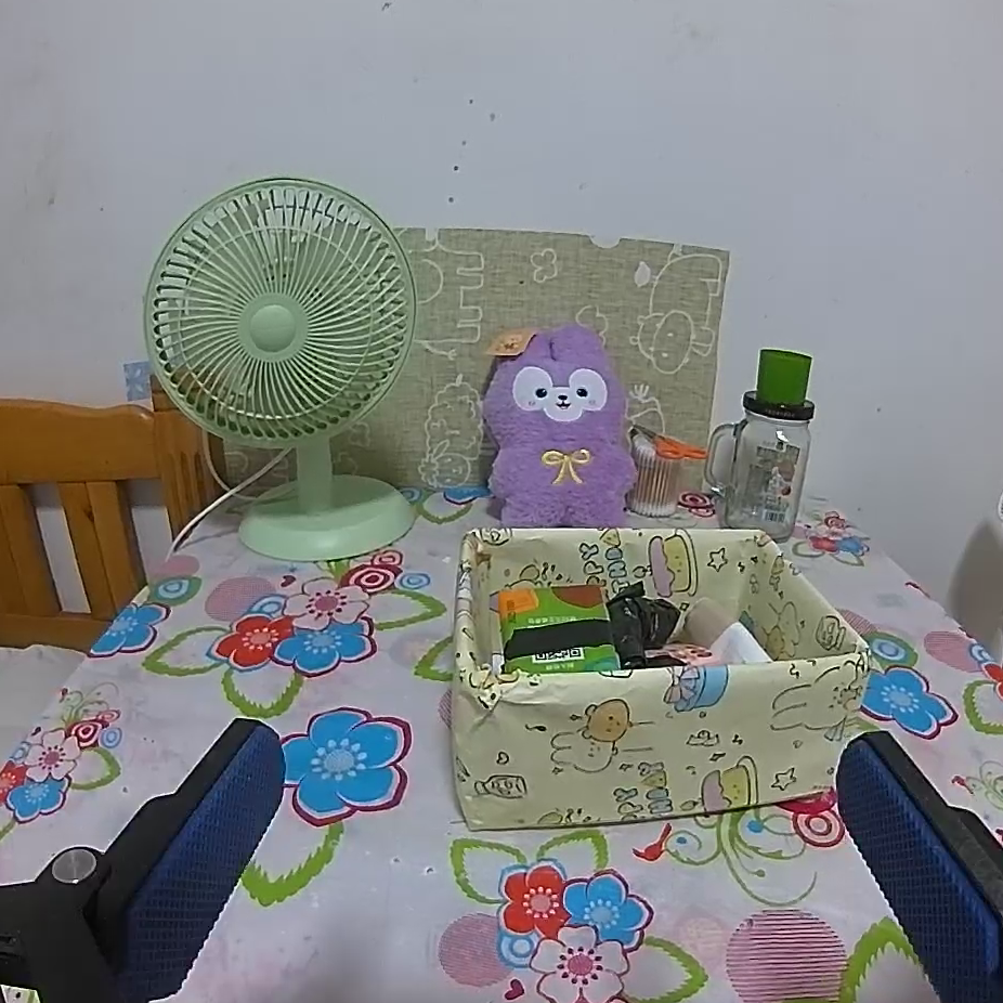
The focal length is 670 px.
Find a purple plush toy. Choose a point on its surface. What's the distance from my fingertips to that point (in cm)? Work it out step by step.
Where the fingertips would meet: pixel (556, 709), depth ≈ 13.1 cm
Purple plush toy: pixel (552, 401), depth ≈ 62.9 cm
Ahead = object depth - fingertip depth = 62.9 - 13.1 = 49.8 cm
Right of the fingertips ≈ -0.4 cm
Down from the fingertips ≈ -16.3 cm
Total distance = √(ahead² + right² + down²) = √(49.8² + (-0.4)² + (-16.3)²) = 52.4 cm
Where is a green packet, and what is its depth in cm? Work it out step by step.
Pixel: (552, 626)
Opposite edges: (500, 631), (609, 627)
Span in pixels = √((609 - 500)² + (631 - 627)²) = 109 px
Actual span ≈ 5.3 cm
Depth = focal length · actual span / span in pixels = 670 · 5.3 / 109 = 32.6 cm
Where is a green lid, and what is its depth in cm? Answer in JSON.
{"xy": [781, 376], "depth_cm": 60.2}
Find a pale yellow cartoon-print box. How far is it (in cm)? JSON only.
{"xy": [649, 743], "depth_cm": 28.9}
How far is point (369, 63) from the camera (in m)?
0.550
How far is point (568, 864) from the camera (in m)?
0.294
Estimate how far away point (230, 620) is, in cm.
46.9
